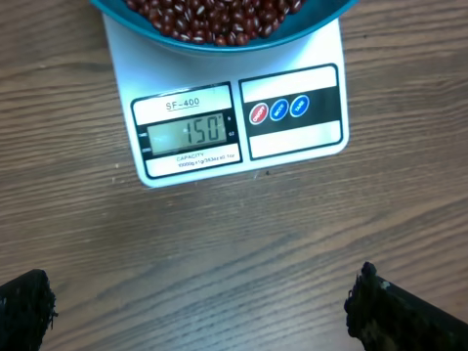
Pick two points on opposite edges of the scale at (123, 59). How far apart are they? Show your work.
Physical span ≈ 15.3 cm
Edges: (121, 102), (345, 84)
Apparent span = √((345 − 121)² + (102 − 84)²) = 225 px
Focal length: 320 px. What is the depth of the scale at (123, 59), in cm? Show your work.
Distance = focal length × physical span / apparent span = 320 × 15.3 / 225 = 21.8 cm
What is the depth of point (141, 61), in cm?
20.7
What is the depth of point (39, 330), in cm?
9.0
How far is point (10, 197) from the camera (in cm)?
23.5
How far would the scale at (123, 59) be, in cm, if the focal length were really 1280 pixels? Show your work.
Distance = focal length × physical span / apparent span = 1280 × 15.3 / 225 = 87.0 cm
